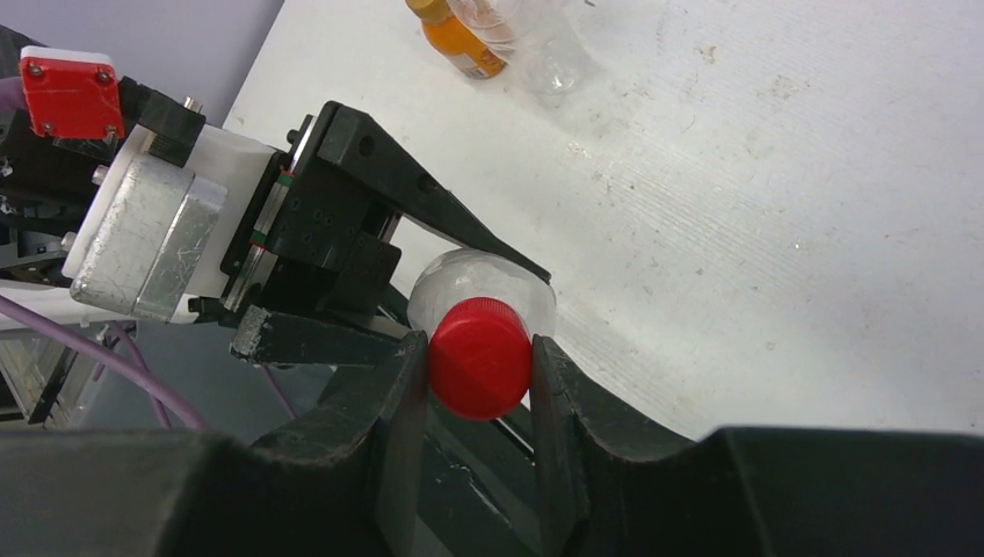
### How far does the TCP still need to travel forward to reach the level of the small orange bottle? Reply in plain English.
The along-axis distance from the fingertips to the small orange bottle works out to 373 mm.

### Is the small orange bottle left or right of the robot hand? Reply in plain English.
Relative to the end effector, the small orange bottle falls on the left.

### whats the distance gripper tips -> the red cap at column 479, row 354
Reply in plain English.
From the end effector fingertips to the red cap at column 479, row 354 it is 17 mm.

